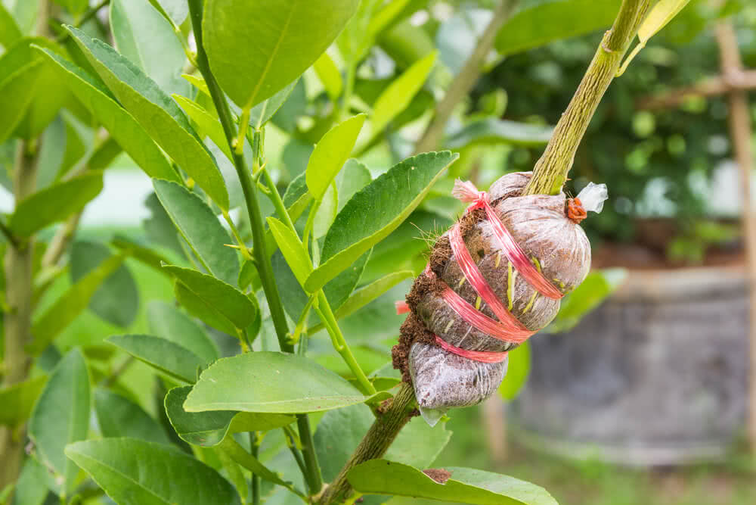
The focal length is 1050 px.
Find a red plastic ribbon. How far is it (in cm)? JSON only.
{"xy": [506, 239], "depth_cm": 43.3}
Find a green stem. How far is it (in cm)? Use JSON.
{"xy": [342, 343], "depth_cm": 47.0}
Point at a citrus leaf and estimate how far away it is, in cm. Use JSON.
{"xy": [271, 386], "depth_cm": 43.1}
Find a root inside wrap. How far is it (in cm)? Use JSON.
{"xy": [496, 286], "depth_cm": 43.7}
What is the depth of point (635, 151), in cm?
235.4
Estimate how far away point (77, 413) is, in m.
0.616
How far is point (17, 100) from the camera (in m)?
0.621
